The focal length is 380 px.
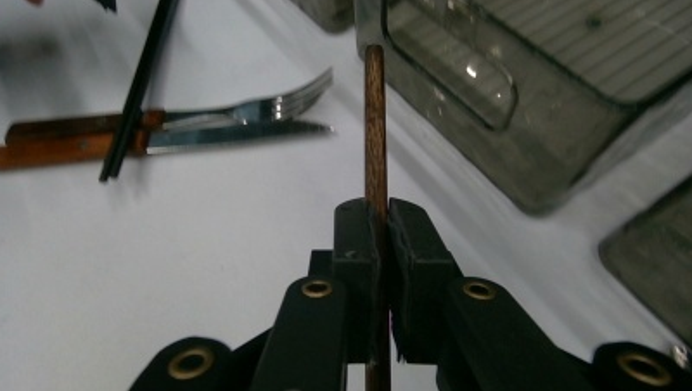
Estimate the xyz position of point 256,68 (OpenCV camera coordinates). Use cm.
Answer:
(-5.8, -8.3, 24.5)

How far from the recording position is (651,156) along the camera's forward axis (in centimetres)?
18.6

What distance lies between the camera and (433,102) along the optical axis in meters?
0.193

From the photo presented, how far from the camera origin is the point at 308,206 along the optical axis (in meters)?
0.191

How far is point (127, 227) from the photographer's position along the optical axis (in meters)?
0.195

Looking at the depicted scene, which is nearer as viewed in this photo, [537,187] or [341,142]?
[537,187]

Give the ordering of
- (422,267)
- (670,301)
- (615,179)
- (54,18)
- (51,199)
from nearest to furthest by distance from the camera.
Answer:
1. (422,267)
2. (670,301)
3. (615,179)
4. (51,199)
5. (54,18)

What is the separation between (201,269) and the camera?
0.180 metres

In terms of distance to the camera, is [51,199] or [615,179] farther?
[51,199]

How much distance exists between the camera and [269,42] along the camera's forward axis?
25.6 cm

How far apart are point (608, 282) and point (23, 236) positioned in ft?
0.948

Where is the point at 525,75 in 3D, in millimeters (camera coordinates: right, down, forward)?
(63, -42, 133)

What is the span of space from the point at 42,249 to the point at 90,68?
0.138 m

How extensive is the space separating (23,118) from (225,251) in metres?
0.183

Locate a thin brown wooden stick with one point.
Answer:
(374,123)

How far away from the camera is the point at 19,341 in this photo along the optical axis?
0.560ft

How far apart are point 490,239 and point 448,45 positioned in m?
0.088

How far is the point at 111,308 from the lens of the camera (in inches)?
6.86
